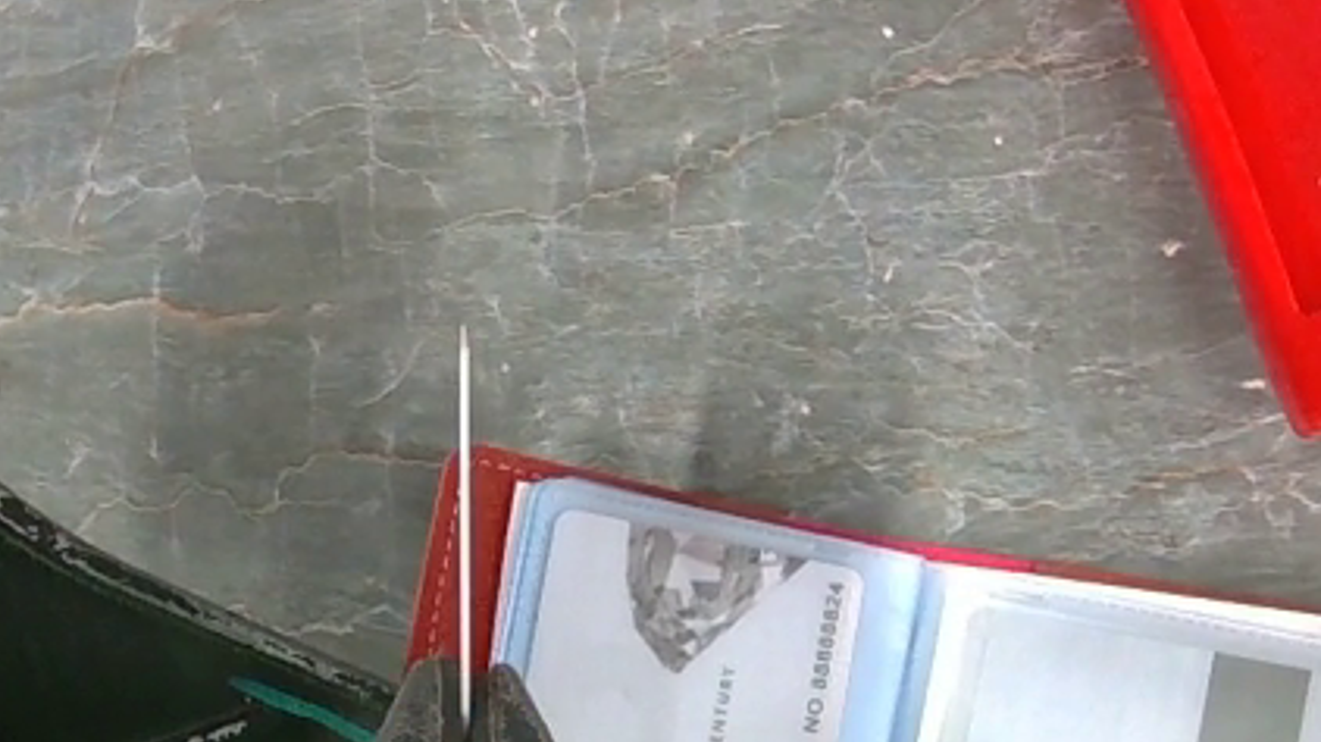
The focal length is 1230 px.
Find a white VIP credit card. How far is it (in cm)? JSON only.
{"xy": [709, 659], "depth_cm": 20.4}
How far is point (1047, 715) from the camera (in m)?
0.19
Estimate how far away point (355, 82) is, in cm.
26.0
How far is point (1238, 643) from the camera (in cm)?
18.6
